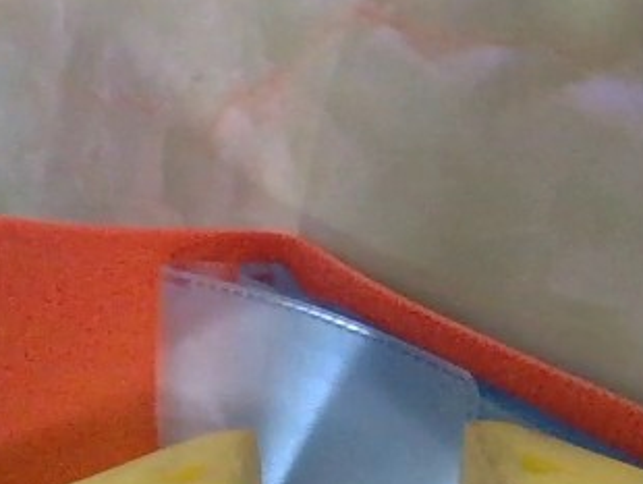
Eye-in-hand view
### Tell me if point (44,229) is beyond 5 centimeters from the camera. Reply YES or NO.
YES.

### Quick one: point (115,262) or point (498,293), which is farther out from the camera?
Point (115,262), by depth.

### Not the pixel distance, the real one: how far is point (440,246) from point (115,262)? Measure in cm.
About 5.2 centimeters, straight-line.

### What's the range from the camera to point (386,165)? Measure in cm.
Point (386,165) sits about 11.2 centimeters away.

### Is point (131,287) in excess of 6 centimeters from the lens? Reply YES or NO.
YES.

### Depth to point (440,246), please. Measure in cm.
About 10.8 centimeters from the camera.

